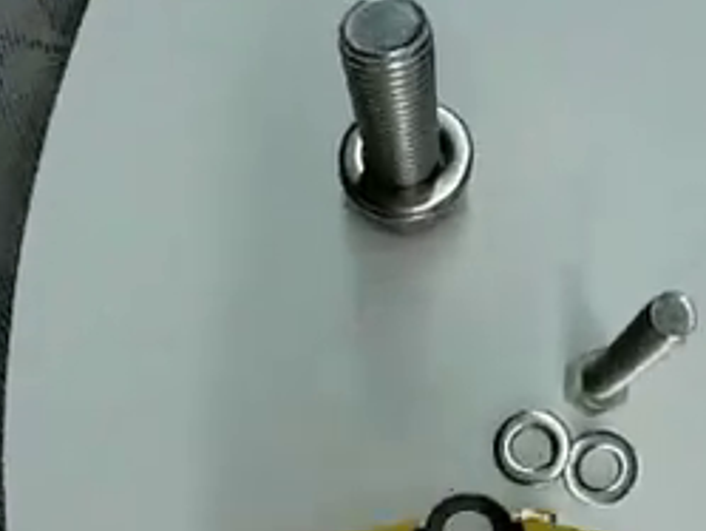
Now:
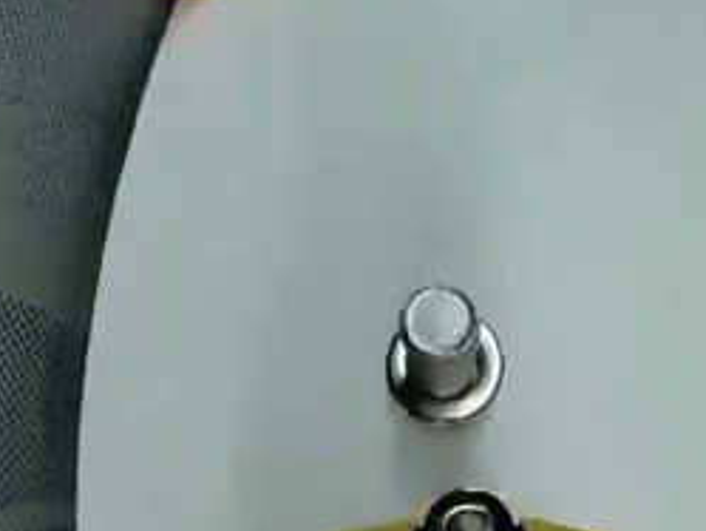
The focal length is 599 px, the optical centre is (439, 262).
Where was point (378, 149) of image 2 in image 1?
[329, 23]
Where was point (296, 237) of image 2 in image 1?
[241, 116]
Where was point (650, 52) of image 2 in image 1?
out of view
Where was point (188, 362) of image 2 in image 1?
[124, 262]
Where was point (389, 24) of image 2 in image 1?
out of view
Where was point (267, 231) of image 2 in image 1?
[211, 115]
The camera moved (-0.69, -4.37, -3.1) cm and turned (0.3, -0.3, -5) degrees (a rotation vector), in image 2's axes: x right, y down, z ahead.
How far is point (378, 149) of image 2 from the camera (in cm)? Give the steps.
Same point in image 1: (329, 23)
Lens distortion: too large to triangulate
Depth by eye ≈ 23.4 cm
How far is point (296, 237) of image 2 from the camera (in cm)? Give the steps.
Same point in image 1: (241, 116)
Lens distortion: too large to triangulate
Depth by eye ≈ 22.0 cm
